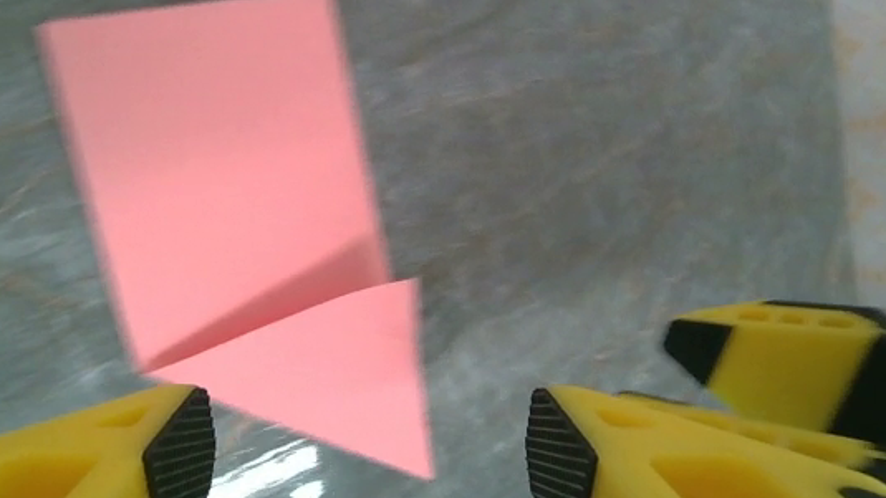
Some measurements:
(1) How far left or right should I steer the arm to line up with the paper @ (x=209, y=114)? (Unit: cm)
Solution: left by 5.1
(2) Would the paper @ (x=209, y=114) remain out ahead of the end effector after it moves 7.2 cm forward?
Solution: Yes
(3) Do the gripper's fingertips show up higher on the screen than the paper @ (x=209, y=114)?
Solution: No
